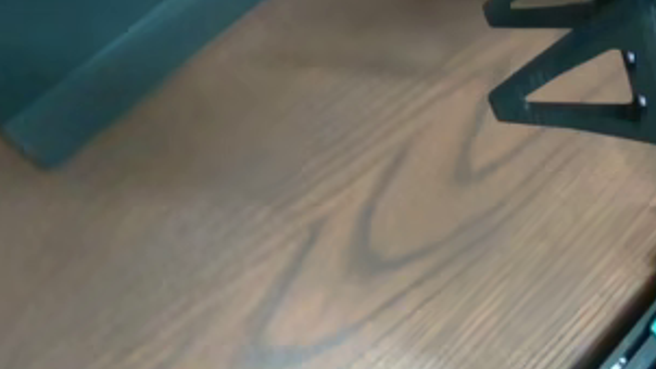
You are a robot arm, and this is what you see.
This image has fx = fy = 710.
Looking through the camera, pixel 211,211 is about forty-nine centimetres away.
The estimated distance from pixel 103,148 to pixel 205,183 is seven centimetres.
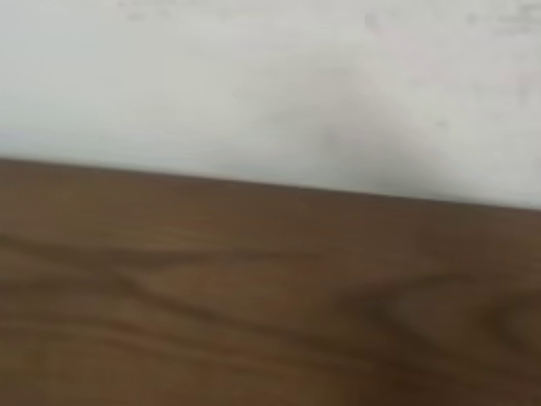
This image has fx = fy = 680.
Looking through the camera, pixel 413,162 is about fifty-four centimetres away.
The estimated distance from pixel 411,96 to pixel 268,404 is twenty-four centimetres.
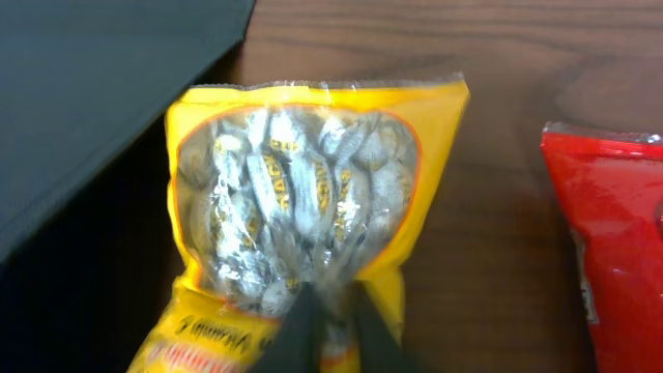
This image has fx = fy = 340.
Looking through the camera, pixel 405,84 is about sixteen centimetres away.
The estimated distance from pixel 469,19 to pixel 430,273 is fourteen centimetres.
